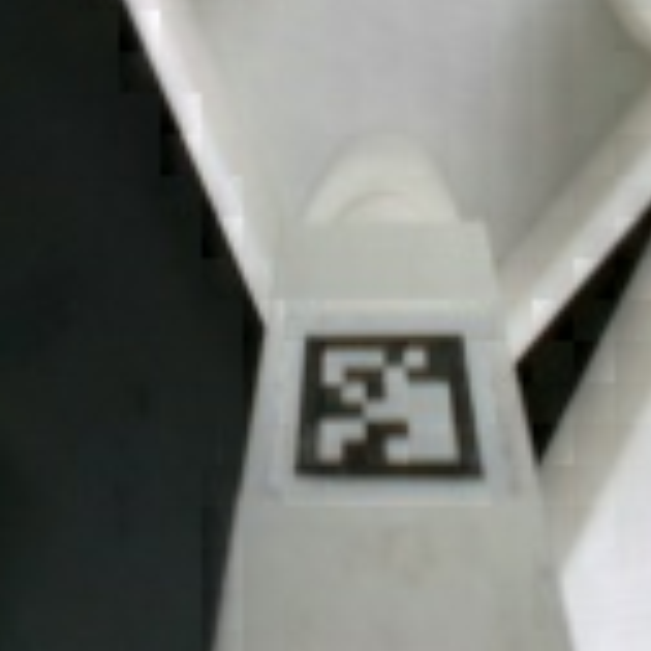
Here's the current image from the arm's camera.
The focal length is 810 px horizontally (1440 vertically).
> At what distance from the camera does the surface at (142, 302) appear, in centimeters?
16.8
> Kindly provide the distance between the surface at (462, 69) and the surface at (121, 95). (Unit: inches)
2.6
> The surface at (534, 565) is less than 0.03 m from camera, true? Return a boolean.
false
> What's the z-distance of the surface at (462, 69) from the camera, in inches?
6.1
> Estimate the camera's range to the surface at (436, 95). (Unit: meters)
0.157
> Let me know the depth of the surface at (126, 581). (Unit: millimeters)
175
